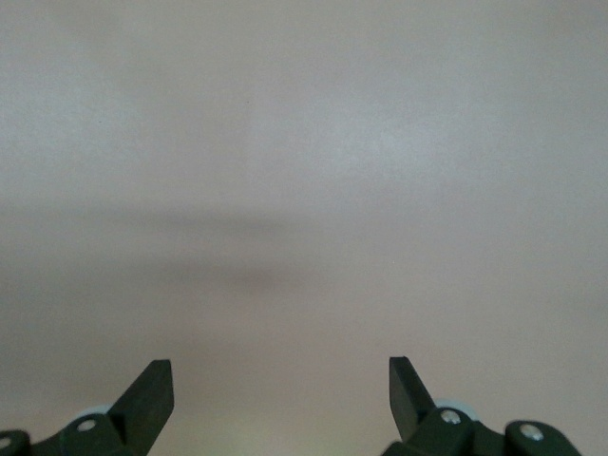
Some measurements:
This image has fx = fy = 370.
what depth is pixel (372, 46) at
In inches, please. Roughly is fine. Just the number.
22

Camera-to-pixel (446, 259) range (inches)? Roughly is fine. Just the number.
24

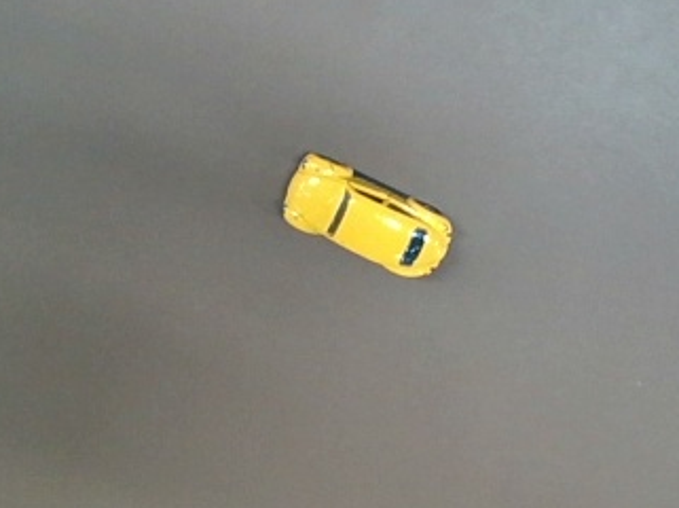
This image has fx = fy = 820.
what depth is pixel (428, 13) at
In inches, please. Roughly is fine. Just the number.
19

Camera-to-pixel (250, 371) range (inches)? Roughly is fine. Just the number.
22

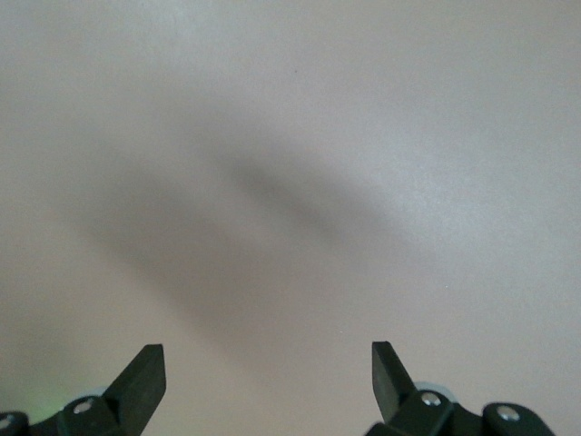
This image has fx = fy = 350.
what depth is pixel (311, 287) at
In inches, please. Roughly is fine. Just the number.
19

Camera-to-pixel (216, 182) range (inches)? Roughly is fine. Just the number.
19

